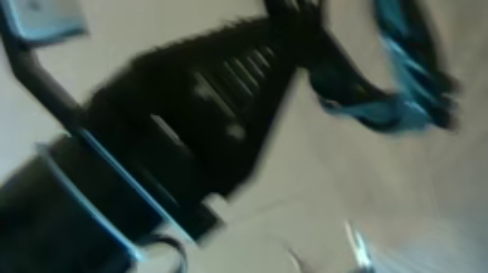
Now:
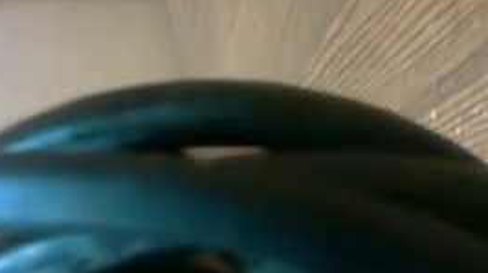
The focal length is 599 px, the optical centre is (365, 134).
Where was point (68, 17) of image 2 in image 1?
out of view
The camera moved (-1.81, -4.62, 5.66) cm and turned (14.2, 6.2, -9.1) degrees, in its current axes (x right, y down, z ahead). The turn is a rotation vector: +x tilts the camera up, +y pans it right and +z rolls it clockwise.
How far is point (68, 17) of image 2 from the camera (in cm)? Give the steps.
In image 1: out of view, so can't triangulate
Estimated depth ≈ 93.4 cm
